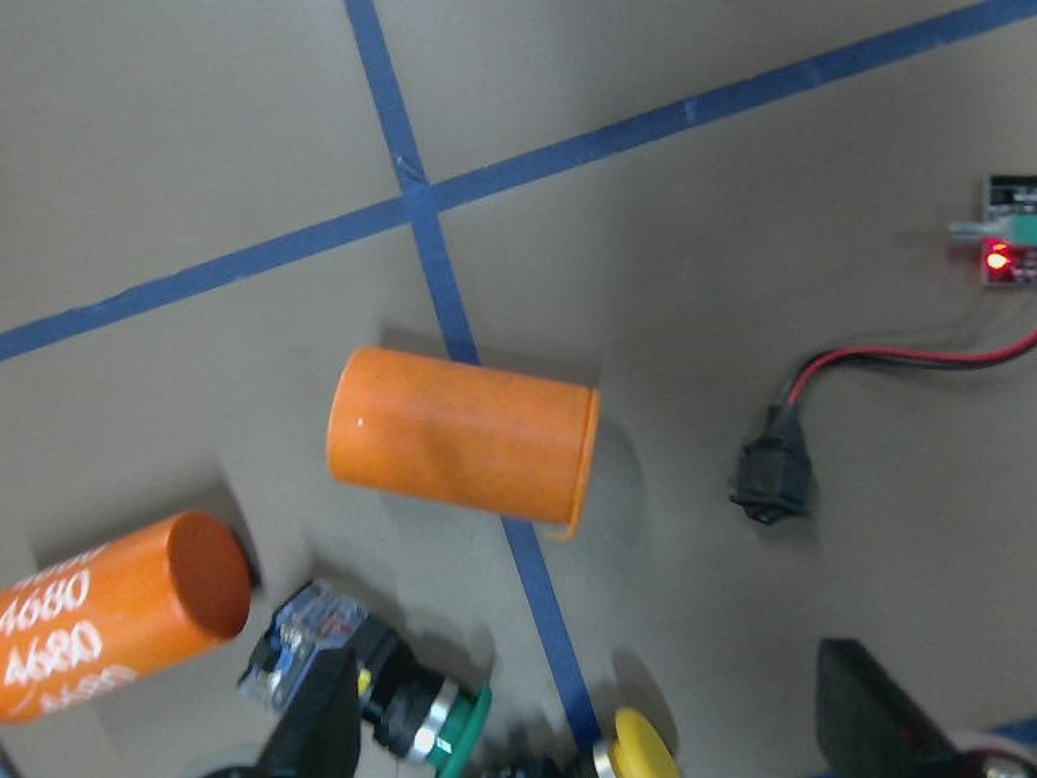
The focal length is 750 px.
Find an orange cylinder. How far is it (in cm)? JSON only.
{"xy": [159, 595], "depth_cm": 23.6}
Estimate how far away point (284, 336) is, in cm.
27.5
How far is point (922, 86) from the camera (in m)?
0.252
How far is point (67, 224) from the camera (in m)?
0.277
